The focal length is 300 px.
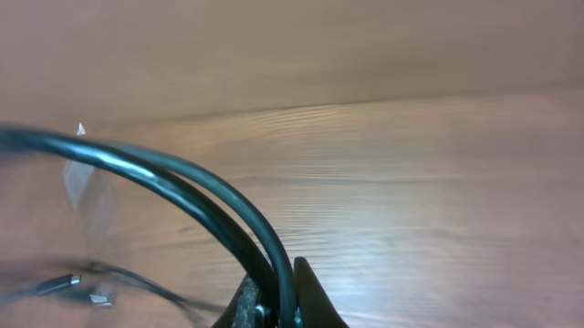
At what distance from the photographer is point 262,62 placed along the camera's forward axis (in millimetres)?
525

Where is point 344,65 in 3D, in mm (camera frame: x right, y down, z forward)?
(94, -168, 507)

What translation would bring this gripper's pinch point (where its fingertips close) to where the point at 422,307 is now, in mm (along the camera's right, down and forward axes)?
(185, 166, 312)

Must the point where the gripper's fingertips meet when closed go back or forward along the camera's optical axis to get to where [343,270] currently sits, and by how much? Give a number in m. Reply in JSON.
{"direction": "forward", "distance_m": 0.358}

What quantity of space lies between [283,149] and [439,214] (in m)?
0.29

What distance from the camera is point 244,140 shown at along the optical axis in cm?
61.1

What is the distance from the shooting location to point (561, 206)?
0.43 meters

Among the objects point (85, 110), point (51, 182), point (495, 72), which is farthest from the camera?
point (85, 110)

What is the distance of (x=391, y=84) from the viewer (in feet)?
1.75

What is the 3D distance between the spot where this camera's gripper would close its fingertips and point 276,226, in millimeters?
421

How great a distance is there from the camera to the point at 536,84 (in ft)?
1.62

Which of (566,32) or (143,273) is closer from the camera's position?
(566,32)

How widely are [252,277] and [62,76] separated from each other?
0.76 meters

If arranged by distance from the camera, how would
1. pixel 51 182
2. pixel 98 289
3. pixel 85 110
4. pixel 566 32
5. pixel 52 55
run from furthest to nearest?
pixel 85 110
pixel 51 182
pixel 52 55
pixel 98 289
pixel 566 32

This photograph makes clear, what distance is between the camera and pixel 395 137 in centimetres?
54.1

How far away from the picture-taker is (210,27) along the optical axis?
1.549 feet

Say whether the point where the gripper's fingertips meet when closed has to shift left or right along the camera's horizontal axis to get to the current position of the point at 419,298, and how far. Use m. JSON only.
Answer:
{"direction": "right", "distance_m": 0.183}

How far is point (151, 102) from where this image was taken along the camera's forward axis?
2.185 ft

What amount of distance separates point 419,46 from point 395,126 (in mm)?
147

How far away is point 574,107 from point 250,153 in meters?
0.57

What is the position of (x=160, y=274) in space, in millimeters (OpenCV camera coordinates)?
(-225, 195, 512)

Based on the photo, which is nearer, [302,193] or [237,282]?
[237,282]

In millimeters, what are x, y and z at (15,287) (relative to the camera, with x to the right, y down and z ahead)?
(-513, 235, 551)

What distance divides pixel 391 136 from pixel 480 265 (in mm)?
247

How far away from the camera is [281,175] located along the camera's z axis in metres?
0.55

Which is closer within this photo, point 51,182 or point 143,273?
point 143,273

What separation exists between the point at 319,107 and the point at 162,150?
1.157 feet
